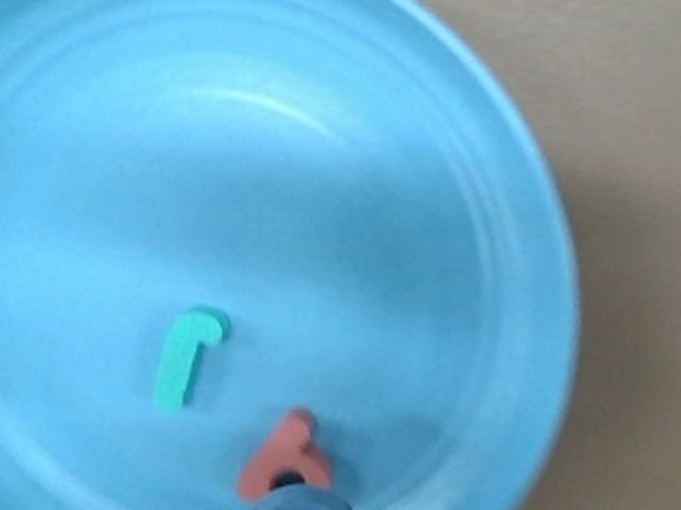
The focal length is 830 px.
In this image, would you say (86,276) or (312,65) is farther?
(86,276)

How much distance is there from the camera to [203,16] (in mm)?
213

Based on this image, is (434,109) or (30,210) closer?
(434,109)

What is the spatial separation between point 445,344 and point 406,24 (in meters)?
0.086

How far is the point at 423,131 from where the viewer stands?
212 mm

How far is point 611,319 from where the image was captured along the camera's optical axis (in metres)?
0.228

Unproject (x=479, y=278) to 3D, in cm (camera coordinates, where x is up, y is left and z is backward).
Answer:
(-0.6, -3.7, -21.8)

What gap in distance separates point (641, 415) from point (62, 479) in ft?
0.563

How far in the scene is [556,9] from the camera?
0.693ft

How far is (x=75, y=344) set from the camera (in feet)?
0.797

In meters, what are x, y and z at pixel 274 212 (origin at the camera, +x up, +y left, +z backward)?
(0.012, 0.018, -0.227)

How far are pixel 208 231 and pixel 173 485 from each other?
0.079m

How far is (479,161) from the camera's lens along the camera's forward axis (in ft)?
0.680

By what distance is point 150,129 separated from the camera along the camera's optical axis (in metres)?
0.226

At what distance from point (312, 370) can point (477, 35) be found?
10.2 cm

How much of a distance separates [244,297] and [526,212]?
0.268ft

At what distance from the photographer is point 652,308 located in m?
0.226

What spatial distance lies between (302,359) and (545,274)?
7.3 centimetres

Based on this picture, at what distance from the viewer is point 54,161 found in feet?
0.756

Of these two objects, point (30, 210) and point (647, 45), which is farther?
point (30, 210)

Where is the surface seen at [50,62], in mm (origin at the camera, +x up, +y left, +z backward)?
(51, 77, -220)
